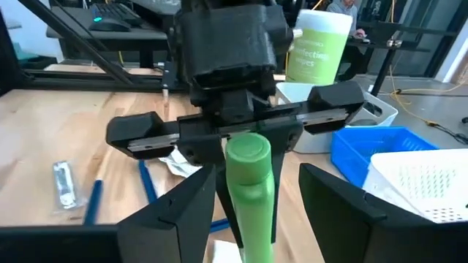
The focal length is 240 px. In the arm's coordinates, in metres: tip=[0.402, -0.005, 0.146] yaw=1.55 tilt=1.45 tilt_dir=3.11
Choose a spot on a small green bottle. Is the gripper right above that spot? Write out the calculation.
Small green bottle: pixel (249, 171)
Going straight down, the gripper lands at: (261, 171)
Offset right in the image ≈ -0.006 m
Offset up in the image ≈ -0.003 m
Image right, in the arm's axes = (cos(yaw), sin(yaw)) = (cos(1.55), sin(1.55)) = (0.021, 1.000)
Image up, in the arm's axes = (-sin(yaw), cos(yaw)) = (-1.000, 0.021)
Move = offset right × image right + offset up × image up = -0.006 × (0.021, 1.000) + (-0.003) × (-1.000, 0.021) = (0.003, -0.006) m
Goal = tip + move = (0.402, -0.005) + (0.003, -0.006) = (0.405, -0.011) m
Distance to move = √(0.003² + (-0.006)²) = 0.007 m
Lined up (within 0.02 m)? 0.007 < 0.02, so yes
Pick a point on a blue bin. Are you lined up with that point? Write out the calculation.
Blue bin: pixel (358, 142)
Going straight down, the gripper lands at: (261, 171)
Offset right in the image ≈ 0.204 m
Offset up in the image ≈ 0.259 m
Image right, in the arm's axes = (cos(yaw), sin(yaw)) = (cos(1.55), sin(1.55)) = (0.021, 1.000)
Image up, in the arm's axes = (-sin(yaw), cos(yaw)) = (-1.000, 0.021)
Move = offset right × image right + offset up × image up = 0.204 × (0.021, 1.000) + 0.259 × (-1.000, 0.021) = (-0.255, 0.209) m
Goal = tip + move = (0.402, -0.005) + (-0.255, 0.209) = (0.147, 0.204) m
Distance to move = √((-0.255)² + 0.209²) = 0.330 m
Lined up (within 0.02 m)? 0.330 ≥ 0.02, so no
